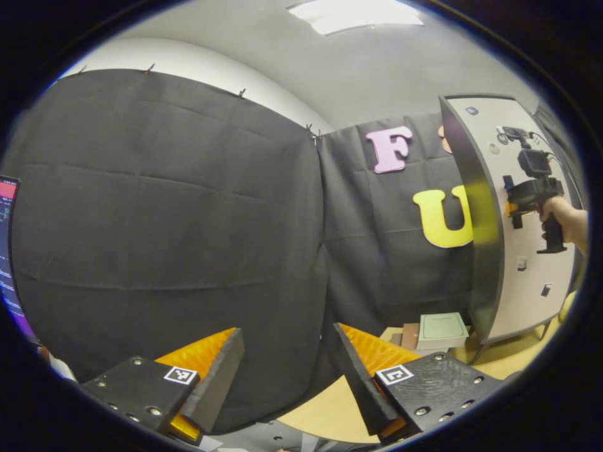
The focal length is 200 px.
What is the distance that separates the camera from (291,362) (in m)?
0.73

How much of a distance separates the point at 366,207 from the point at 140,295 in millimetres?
1071

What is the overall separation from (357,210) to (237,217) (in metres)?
0.64

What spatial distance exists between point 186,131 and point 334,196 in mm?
856

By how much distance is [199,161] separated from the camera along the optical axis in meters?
0.62

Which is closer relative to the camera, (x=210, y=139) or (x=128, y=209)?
(x=128, y=209)

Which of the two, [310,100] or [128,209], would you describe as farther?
[310,100]

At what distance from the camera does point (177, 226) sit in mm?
523

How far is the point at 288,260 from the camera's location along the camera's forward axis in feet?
2.85

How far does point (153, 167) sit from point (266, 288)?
0.65 meters

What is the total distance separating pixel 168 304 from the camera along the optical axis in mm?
442

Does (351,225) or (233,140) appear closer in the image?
(233,140)

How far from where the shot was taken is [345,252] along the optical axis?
1.02 meters

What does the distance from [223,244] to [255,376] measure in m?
0.63

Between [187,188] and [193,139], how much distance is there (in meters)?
0.23

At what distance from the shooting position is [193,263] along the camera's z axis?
0.54 m

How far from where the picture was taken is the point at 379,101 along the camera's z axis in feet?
6.56

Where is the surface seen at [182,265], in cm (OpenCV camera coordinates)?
(-35.2, 13.3, 51.0)

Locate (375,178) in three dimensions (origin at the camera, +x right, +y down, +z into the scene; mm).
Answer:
(418, -299, 1038)

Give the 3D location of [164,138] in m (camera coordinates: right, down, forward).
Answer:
(-0.469, -0.351, 0.513)

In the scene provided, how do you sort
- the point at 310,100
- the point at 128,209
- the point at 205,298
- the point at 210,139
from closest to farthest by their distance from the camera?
the point at 128,209
the point at 205,298
the point at 210,139
the point at 310,100

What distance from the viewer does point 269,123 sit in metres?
1.00

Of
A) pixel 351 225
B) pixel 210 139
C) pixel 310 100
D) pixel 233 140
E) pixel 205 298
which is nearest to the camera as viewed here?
pixel 205 298
